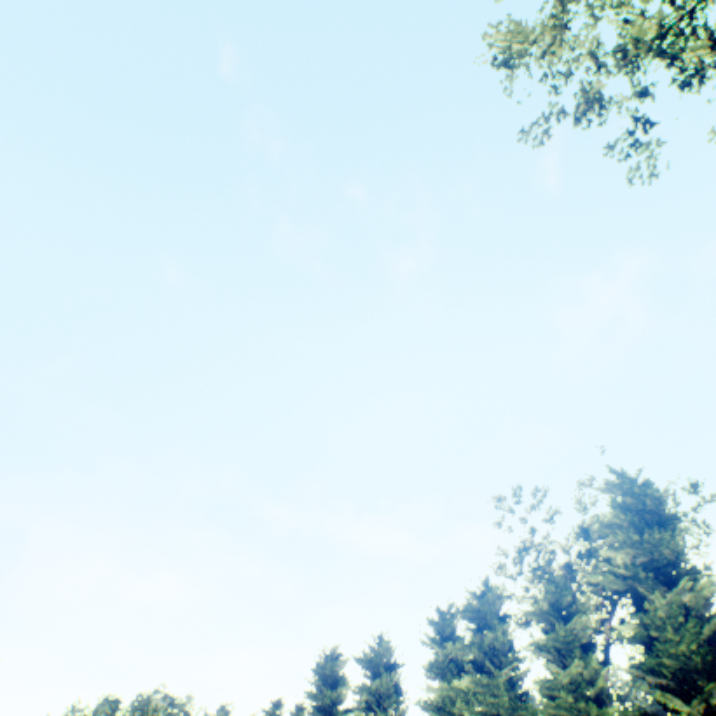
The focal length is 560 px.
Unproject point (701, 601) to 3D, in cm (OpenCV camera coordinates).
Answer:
(1260, 891, 1858)

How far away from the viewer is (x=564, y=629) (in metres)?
23.8

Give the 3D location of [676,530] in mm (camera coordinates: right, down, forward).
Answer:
(12729, 6851, 20521)

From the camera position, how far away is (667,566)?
20.0 meters

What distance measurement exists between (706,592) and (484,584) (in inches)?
498

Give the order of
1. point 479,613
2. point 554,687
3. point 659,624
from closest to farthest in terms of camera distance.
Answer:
point 659,624 → point 554,687 → point 479,613

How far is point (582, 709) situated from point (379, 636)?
18.1 m

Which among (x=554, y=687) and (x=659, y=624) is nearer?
(x=659, y=624)

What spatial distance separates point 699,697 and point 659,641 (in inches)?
86.0

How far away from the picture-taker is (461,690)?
28926 mm

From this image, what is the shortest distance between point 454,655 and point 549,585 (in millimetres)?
10230

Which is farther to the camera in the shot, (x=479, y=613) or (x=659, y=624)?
(x=479, y=613)

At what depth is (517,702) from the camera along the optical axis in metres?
24.6

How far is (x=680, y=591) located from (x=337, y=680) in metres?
31.9

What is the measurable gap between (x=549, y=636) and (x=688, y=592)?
251 inches

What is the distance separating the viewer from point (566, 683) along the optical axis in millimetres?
21652

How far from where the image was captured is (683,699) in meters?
18.0

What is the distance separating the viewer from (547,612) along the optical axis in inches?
936

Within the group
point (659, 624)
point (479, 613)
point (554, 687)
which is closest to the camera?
point (659, 624)

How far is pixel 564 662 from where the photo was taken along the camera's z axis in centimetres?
2296

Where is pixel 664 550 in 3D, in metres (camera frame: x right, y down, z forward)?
(11.84, 7.43, 19.81)

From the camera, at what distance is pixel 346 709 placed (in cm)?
4167
